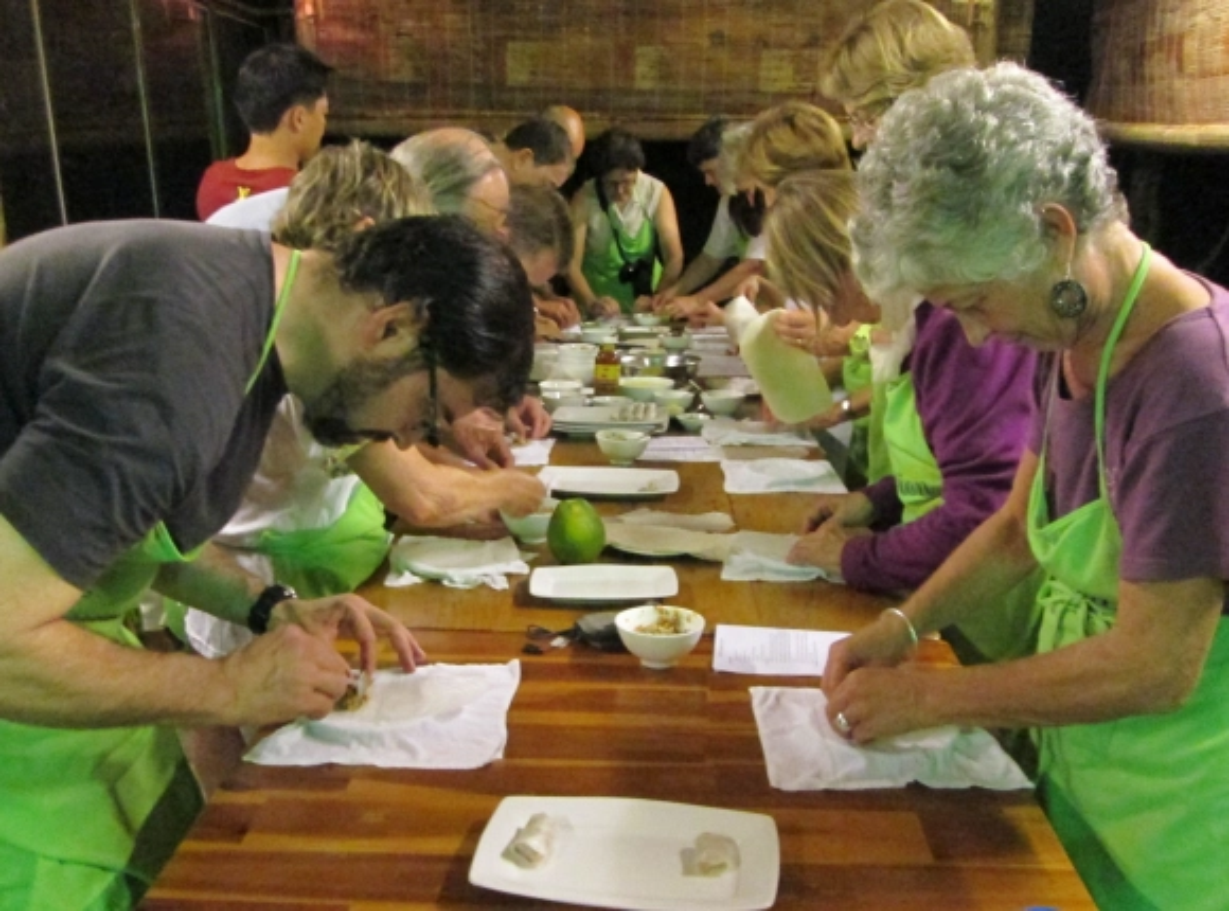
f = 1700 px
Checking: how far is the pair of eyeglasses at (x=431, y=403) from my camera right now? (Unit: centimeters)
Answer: Around 208.8 centimeters.
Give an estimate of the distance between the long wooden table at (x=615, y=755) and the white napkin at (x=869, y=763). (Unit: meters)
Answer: Estimated: 0.313 meters.
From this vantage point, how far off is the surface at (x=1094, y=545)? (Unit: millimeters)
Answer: About 2164 millimeters.
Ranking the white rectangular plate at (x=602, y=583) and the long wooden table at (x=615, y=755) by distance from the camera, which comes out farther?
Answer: It would be the white rectangular plate.
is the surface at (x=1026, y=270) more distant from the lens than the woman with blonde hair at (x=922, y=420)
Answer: no
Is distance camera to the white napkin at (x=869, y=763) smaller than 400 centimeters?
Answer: yes
